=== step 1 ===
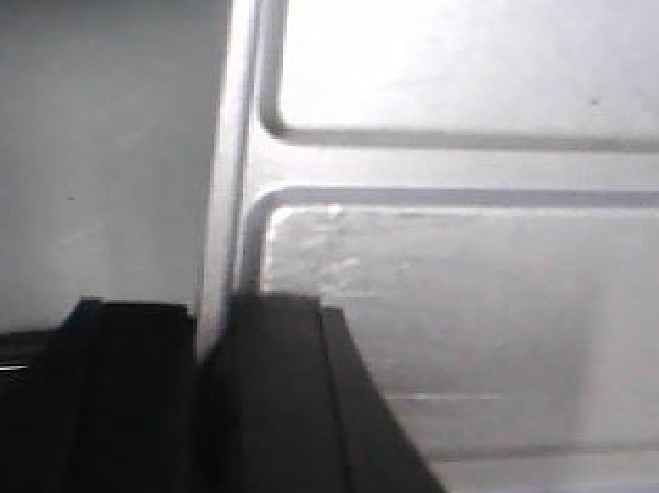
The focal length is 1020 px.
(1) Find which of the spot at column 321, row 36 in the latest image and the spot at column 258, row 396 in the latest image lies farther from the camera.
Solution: The spot at column 321, row 36 in the latest image
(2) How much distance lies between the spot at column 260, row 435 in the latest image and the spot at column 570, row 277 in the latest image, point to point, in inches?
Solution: 2.8 in
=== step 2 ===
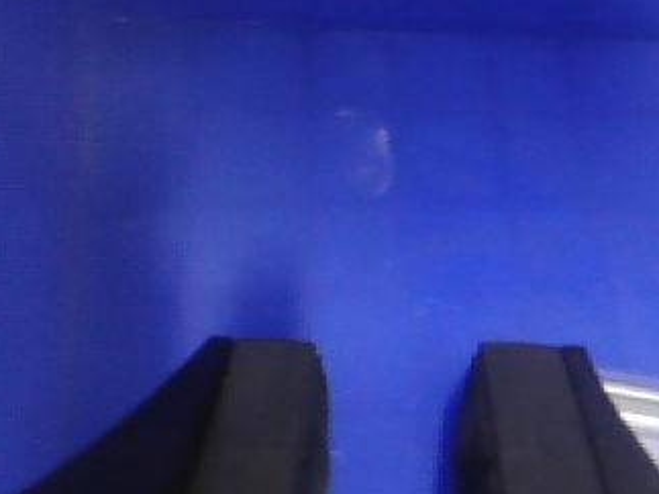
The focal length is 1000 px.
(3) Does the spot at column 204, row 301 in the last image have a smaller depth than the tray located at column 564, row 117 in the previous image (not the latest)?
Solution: Nope
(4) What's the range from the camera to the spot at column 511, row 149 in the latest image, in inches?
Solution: 13.3 in
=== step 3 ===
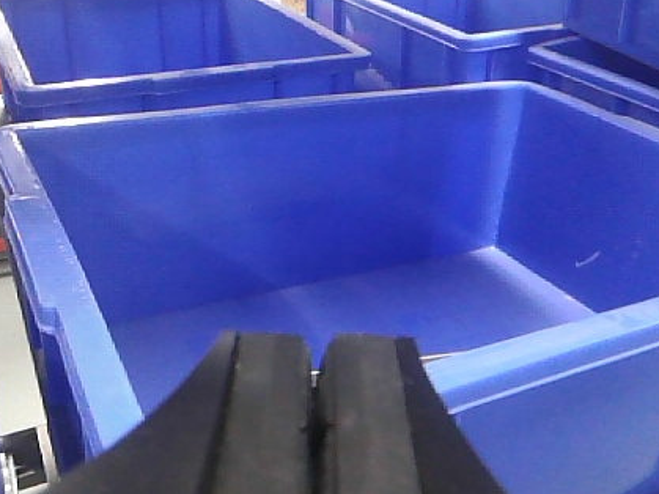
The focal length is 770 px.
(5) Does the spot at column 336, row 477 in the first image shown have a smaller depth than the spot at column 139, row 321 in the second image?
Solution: Yep
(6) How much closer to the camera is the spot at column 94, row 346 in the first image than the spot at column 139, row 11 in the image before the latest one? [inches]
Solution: 9.0 in
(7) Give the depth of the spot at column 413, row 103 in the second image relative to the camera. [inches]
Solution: 13.4 in
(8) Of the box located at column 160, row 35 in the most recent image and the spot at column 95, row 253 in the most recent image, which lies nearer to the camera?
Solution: The spot at column 95, row 253 in the most recent image
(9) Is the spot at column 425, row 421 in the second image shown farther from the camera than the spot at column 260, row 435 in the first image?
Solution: Yep
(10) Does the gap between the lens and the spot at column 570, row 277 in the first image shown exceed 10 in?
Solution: Nope
